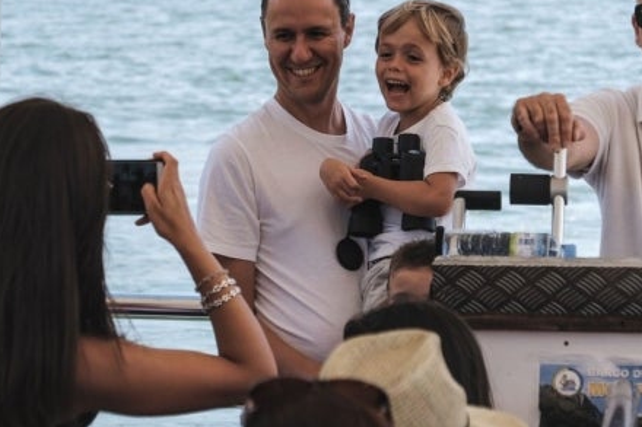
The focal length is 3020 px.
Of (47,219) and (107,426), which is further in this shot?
(107,426)

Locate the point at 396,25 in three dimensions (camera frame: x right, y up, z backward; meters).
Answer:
(0.14, 0.35, -5.64)

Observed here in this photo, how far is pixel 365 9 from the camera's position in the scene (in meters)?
48.8

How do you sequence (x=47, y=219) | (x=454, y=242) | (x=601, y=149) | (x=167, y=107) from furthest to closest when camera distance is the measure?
(x=167, y=107)
(x=601, y=149)
(x=454, y=242)
(x=47, y=219)

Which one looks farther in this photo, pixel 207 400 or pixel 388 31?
pixel 388 31

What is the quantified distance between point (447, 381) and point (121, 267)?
26643 millimetres

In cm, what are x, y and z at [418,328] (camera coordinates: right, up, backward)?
(12, -15, -388)

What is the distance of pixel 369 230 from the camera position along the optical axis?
5.37m

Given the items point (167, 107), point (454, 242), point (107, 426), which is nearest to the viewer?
point (454, 242)

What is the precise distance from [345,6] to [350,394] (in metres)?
2.73

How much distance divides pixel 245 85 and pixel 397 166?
39982 millimetres

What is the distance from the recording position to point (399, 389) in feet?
10.7

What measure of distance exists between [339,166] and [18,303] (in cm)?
160

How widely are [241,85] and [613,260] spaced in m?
41.0

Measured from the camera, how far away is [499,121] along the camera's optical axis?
134 feet

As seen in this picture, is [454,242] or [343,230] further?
[343,230]

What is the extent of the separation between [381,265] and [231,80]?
40.3m

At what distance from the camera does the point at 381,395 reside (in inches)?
116

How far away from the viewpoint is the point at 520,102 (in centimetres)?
486

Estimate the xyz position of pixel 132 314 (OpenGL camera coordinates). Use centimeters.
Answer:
(-39, -21, -628)

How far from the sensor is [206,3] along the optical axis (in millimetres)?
50558

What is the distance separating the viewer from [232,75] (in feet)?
151

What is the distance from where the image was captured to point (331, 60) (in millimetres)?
5433
